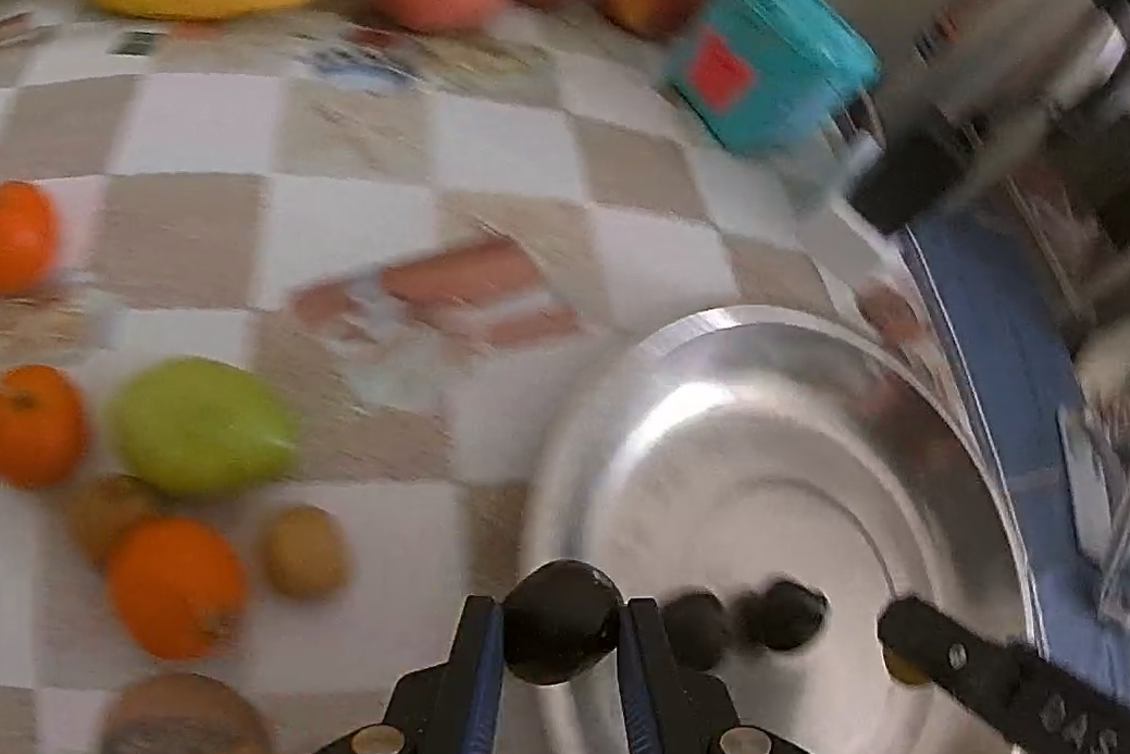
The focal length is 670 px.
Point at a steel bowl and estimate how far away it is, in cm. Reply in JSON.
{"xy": [770, 382], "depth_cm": 26.2}
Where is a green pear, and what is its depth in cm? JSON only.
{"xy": [205, 425], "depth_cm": 15.7}
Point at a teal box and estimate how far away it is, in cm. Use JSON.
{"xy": [770, 72], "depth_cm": 29.0}
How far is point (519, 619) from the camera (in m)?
0.12
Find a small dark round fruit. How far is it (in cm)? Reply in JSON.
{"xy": [560, 618], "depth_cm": 12.1}
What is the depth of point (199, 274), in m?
0.20
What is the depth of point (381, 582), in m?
0.19
